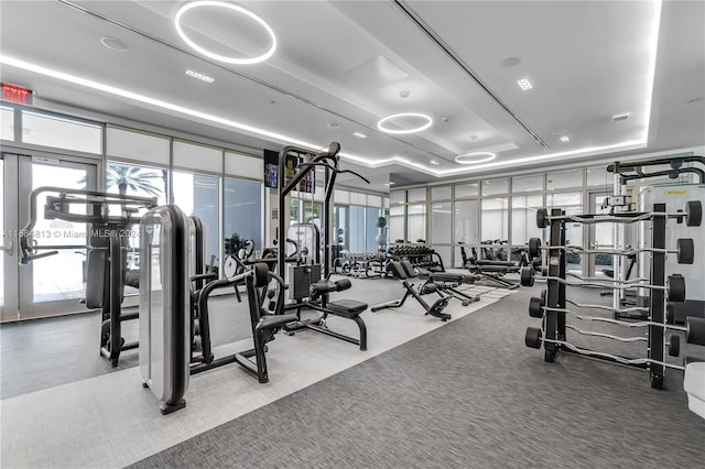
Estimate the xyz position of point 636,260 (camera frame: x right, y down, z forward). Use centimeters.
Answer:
(490, 45, 532)

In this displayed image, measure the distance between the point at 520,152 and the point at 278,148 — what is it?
6641 millimetres

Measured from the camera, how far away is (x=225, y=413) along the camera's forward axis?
86.1 inches

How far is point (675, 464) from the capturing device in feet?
5.62

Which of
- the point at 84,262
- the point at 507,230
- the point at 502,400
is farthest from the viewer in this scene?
the point at 507,230

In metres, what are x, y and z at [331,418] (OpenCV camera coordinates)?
(-0.15, 1.27, 2.12)

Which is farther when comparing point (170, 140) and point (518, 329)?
point (170, 140)

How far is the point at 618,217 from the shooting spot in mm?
2928

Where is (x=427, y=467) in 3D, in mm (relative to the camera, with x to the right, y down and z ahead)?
(413, 1276, 1688)

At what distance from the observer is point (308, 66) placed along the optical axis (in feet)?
14.8

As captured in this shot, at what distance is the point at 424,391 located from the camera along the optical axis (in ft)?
8.20

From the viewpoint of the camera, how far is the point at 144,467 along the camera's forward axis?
1.69 meters

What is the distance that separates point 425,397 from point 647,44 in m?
4.93

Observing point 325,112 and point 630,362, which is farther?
point 325,112

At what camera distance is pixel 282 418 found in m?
2.12

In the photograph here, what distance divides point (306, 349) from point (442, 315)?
2.19 m

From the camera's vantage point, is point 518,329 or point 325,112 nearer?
point 518,329

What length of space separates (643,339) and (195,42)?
547 cm

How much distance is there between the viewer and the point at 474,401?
7.70 feet

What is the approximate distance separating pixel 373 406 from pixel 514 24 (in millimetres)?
4053

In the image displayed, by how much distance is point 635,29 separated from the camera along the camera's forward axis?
351 cm

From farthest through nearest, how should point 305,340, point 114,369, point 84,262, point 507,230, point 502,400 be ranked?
point 507,230 > point 84,262 > point 305,340 > point 114,369 > point 502,400

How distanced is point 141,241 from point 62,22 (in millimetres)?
2951
